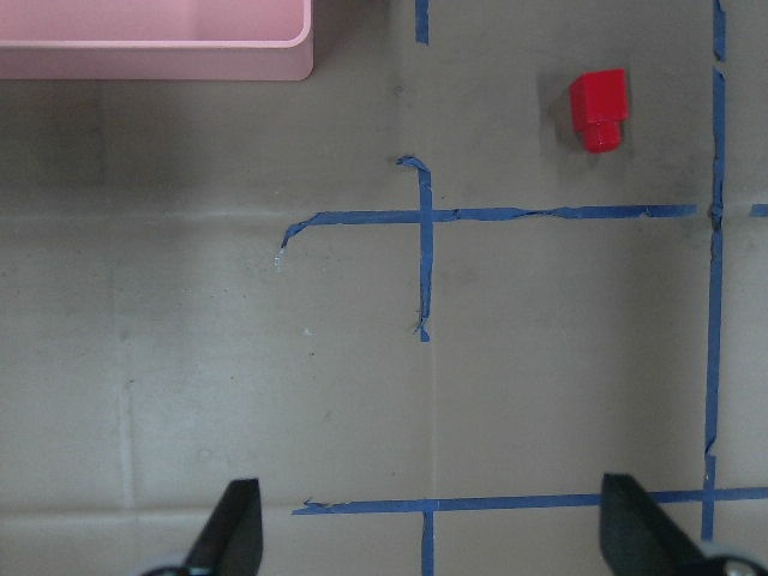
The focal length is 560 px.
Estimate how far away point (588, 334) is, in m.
0.460
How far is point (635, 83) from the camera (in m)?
0.445
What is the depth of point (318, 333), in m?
0.453
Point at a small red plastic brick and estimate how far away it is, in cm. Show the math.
Position in the image: (598, 106)
Edges: (596, 71), (603, 151)
Size in the image = sqrt((603 - 596)^2 + (151 - 71)^2) = 80 px
Physical size: about 5.9 cm
Distance = focal length * physical size / size in the image = 560 * 5.9 / 80 = 41.3 cm
